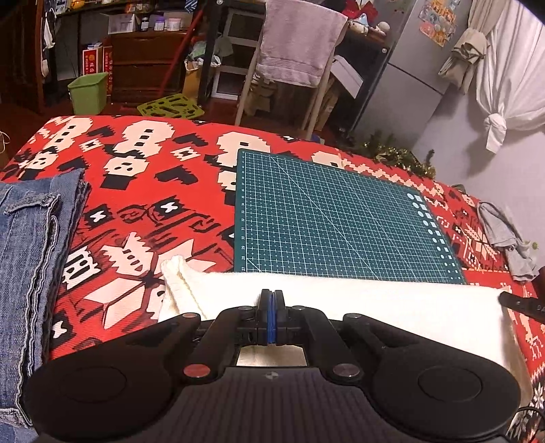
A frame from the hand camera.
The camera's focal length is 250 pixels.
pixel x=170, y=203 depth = 0.221 m.
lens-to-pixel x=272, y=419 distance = 0.044 m.
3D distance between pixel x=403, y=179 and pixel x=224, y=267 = 0.351 m.
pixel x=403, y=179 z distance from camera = 0.390 m.
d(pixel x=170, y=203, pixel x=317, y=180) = 0.175 m.
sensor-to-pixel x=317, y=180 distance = 0.304 m.
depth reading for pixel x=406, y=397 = 0.045 m.
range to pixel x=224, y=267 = 0.196 m.
